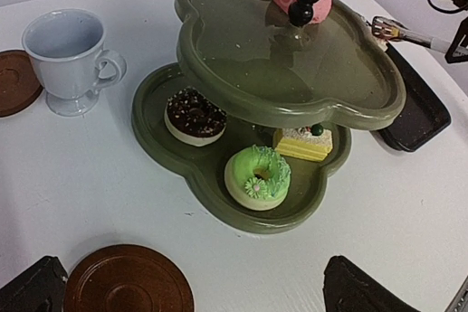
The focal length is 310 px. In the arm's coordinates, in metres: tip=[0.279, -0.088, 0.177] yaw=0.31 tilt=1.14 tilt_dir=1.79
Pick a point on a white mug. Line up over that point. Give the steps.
White mug: pixel (62, 42)
Going straight down, the gripper lands at: (155, 311)
Gap right in the image ≈ -0.128 m
Gap up in the image ≈ 0.246 m
Image right, in the arm's axes = (cos(yaw), sin(yaw)) = (cos(0.31), sin(0.31)) = (0.952, 0.305)
Image up, in the arm's axes = (-sin(yaw), cos(yaw)) = (-0.305, 0.952)
Move = gap right × image right + gap up × image up = -0.128 × (0.952, 0.305) + 0.246 × (-0.305, 0.952) = (-0.197, 0.195) m
New position = tip + move = (0.279, -0.088) + (-0.197, 0.195) = (0.082, 0.107) m
Length of the move = √((-0.197)² + 0.195²) = 0.277 m
Lined up before the move (within 0.02 m)? 0.277 ≥ 0.02, so no
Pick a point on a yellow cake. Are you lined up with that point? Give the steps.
Yellow cake: pixel (293, 142)
Going straight down, the gripper lands at: (155, 311)
Gap right in the image ≈ 0.138 m
Gap up in the image ≈ 0.172 m
Image right, in the arm's axes = (cos(yaw), sin(yaw)) = (cos(0.31), sin(0.31)) = (0.952, 0.305)
Image up, in the arm's axes = (-sin(yaw), cos(yaw)) = (-0.305, 0.952)
Move = gap right × image right + gap up × image up = 0.138 × (0.952, 0.305) + 0.172 × (-0.305, 0.952) = (0.079, 0.206) m
New position = tip + move = (0.279, -0.088) + (0.079, 0.206) = (0.358, 0.118) m
Length of the move = √(0.079² + 0.206²) = 0.221 m
Lined up (within 0.02 m)? 0.221 ≥ 0.02, so no
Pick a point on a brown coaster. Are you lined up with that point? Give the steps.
Brown coaster: pixel (2, 86)
Going straight down, the gripper lands at: (155, 311)
Gap right in the image ≈ -0.212 m
Gap up in the image ≈ 0.226 m
Image right, in the arm's axes = (cos(yaw), sin(yaw)) = (cos(0.31), sin(0.31)) = (0.952, 0.305)
Image up, in the arm's axes = (-sin(yaw), cos(yaw)) = (-0.305, 0.952)
Move = gap right × image right + gap up × image up = -0.212 × (0.952, 0.305) + 0.226 × (-0.305, 0.952) = (-0.271, 0.150) m
New position = tip + move = (0.279, -0.088) + (-0.271, 0.150) = (0.008, 0.062) m
Length of the move = √((-0.271)² + 0.150²) = 0.310 m
Lined up (within 0.02 m)? 0.310 ≥ 0.02, so no
